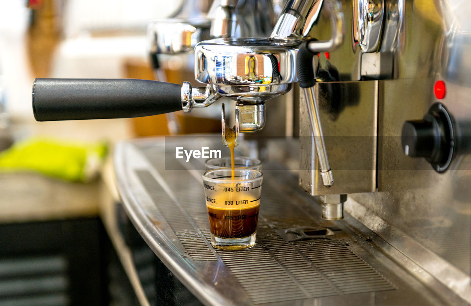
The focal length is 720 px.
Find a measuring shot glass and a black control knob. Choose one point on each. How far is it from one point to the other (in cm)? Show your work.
Measuring shot glass: at (233, 206), depth ≈ 60.5 cm
Black control knob: at (431, 137), depth ≈ 55.6 cm
Difference across the image ≈ 16.3 cm
Depth difference = 60.5 − 55.6 = 4.9 cm
Straight-line distance = √(difference across the image² + depth difference²) = √(16.3² + 4.9²) = 17.0 cm
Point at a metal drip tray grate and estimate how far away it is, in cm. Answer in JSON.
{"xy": [270, 250], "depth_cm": 62.0}
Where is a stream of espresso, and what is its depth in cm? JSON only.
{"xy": [230, 146], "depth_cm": 62.0}
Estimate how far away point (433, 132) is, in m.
0.556
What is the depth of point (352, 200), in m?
0.699
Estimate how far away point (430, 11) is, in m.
0.564
